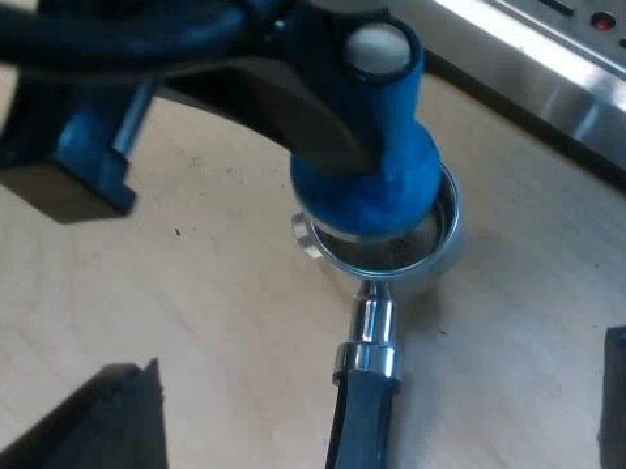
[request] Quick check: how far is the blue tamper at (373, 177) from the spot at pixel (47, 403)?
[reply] About 7.0 inches.
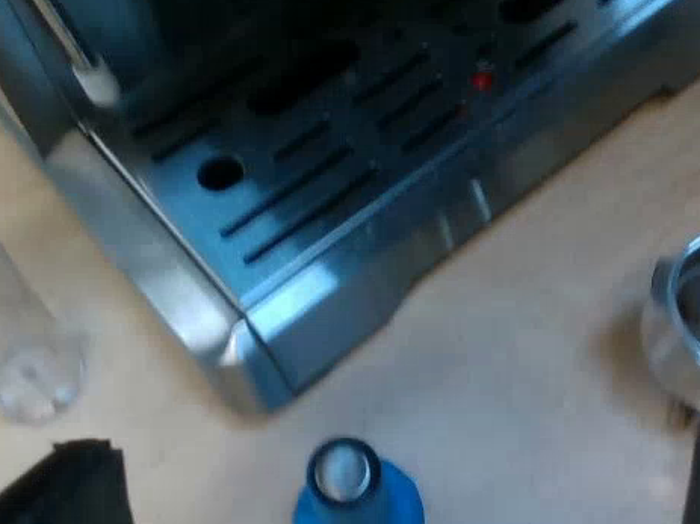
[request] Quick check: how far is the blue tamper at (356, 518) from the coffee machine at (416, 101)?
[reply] About 6.9 inches.
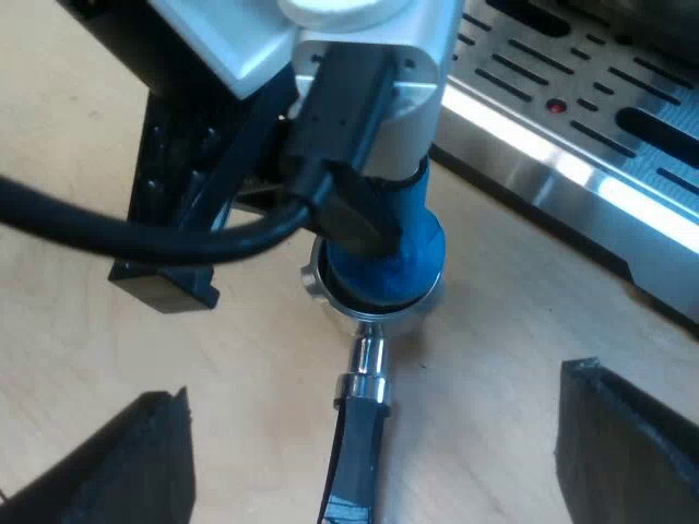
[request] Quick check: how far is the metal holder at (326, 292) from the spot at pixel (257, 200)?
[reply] About 3.2 inches.
